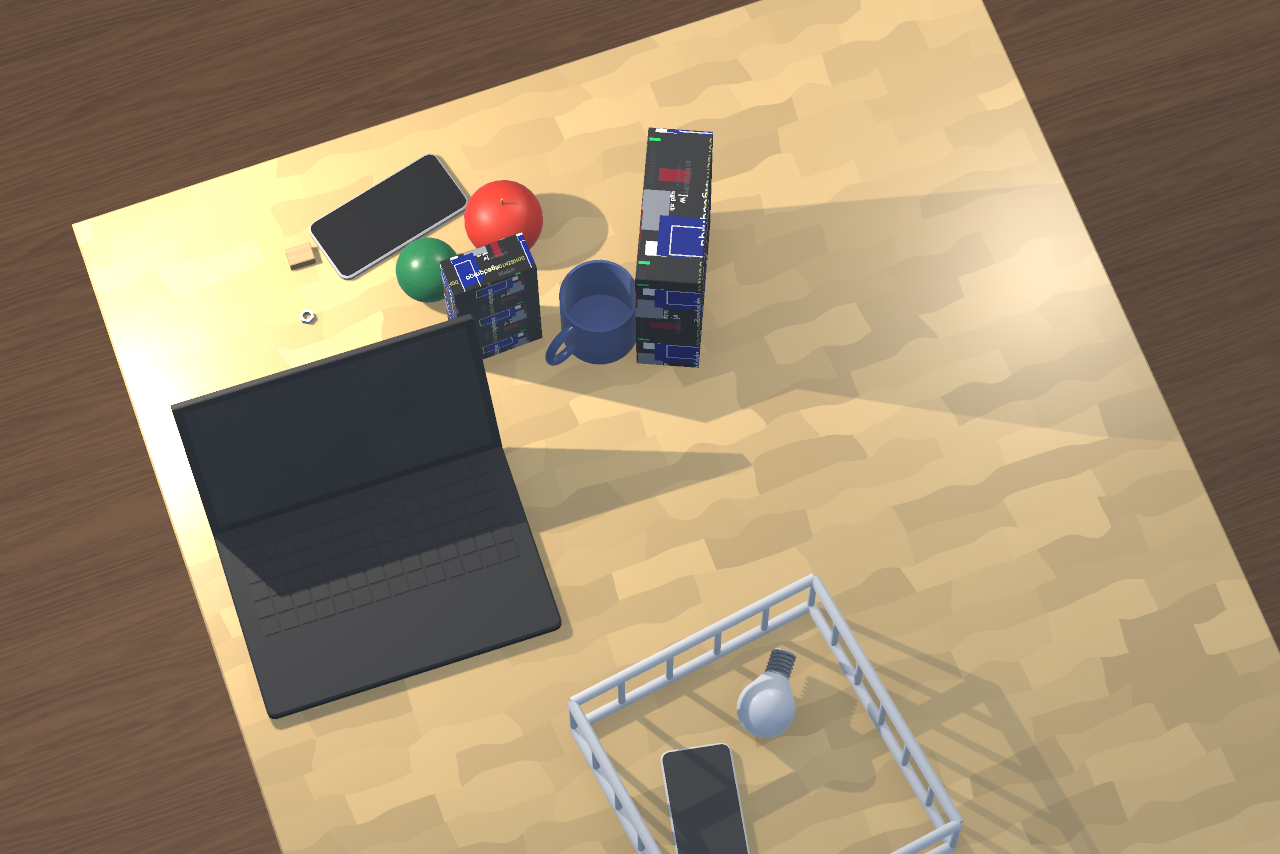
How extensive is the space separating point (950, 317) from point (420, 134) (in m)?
0.588

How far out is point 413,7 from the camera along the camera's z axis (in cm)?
454.5

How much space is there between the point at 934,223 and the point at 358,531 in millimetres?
680

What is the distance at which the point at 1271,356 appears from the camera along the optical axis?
435.0 cm

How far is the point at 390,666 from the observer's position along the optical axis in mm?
3350

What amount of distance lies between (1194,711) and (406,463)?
0.817 meters

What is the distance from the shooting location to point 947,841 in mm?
3281

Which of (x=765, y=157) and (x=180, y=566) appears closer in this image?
(x=765, y=157)

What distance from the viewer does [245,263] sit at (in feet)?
11.566

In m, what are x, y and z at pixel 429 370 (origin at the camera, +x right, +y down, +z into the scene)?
(-0.206, -0.055, 3.331)

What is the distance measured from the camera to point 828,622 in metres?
3.377

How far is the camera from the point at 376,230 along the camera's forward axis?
353.0 cm

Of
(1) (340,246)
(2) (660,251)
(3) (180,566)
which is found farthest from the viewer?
(3) (180,566)

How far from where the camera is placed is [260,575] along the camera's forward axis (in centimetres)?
338.4

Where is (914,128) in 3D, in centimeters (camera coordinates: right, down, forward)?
(28.8, -31.3, 357.9)

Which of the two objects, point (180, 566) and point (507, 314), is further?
point (180, 566)

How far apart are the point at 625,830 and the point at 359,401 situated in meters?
0.491
